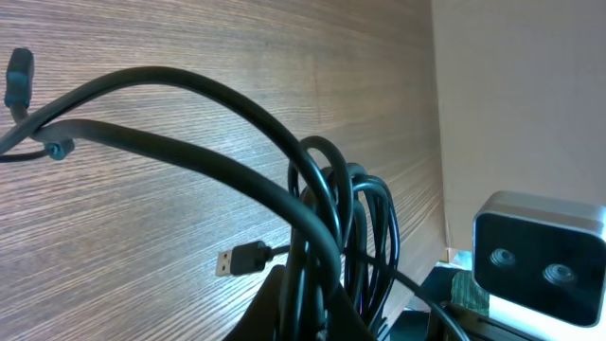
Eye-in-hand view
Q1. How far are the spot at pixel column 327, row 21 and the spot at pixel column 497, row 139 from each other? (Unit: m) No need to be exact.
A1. 0.52

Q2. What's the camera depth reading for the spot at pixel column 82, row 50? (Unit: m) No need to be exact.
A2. 0.21

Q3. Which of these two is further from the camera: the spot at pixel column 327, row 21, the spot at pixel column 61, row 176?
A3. spot at pixel column 327, row 21

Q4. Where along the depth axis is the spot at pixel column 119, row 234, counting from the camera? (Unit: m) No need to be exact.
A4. 0.23

